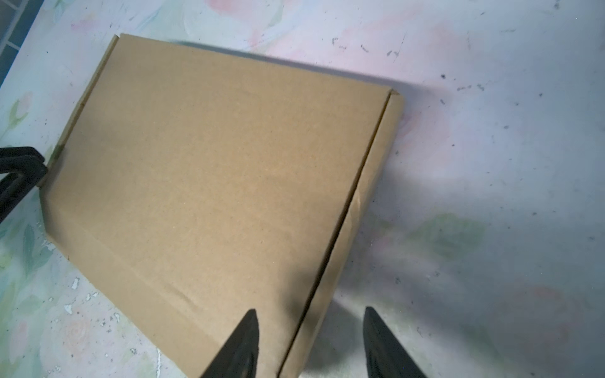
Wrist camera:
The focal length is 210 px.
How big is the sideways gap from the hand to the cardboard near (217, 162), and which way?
Should be 0.060m left.
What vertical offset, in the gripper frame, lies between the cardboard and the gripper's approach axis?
Moving 0.042m up aligns it.
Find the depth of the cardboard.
Approximately 0.146m.
